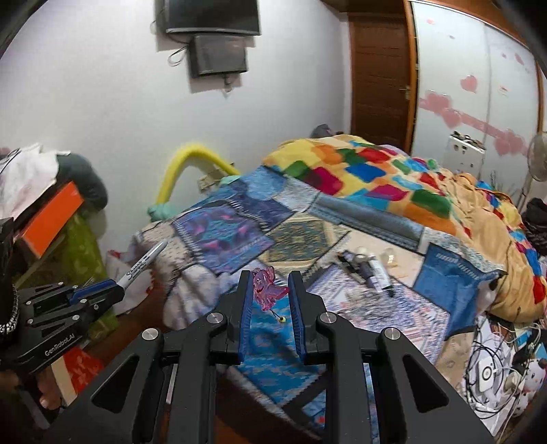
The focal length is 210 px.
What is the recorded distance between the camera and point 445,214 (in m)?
0.472

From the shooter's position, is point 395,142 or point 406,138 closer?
point 406,138

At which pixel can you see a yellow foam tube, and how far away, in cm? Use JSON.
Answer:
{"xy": [178, 171], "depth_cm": 117.5}

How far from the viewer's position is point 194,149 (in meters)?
1.160

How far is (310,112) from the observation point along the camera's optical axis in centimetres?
194.1

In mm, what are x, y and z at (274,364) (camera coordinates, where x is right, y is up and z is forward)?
(15, -264, 339)

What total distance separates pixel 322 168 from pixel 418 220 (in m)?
0.421

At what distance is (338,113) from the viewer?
2.382 meters

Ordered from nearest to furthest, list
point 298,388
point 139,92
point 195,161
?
1. point 298,388
2. point 139,92
3. point 195,161

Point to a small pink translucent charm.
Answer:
[266,289]

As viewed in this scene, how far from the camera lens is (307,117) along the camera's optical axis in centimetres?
192.6

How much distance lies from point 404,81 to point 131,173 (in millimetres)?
2889

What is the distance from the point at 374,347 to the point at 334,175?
2.530 ft

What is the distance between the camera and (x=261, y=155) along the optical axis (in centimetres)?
167.1

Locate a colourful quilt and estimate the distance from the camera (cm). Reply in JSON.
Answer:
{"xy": [369, 174], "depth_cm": 75.0}

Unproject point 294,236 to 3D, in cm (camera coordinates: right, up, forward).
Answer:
(7.1, -2.6, 54.9)

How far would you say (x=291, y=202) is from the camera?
0.769m

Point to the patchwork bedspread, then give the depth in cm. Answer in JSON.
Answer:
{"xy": [232, 229], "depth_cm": 55.2}

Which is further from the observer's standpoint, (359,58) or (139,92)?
(359,58)

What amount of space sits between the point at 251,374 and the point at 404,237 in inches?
20.45

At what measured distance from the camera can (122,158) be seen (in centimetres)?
88.2
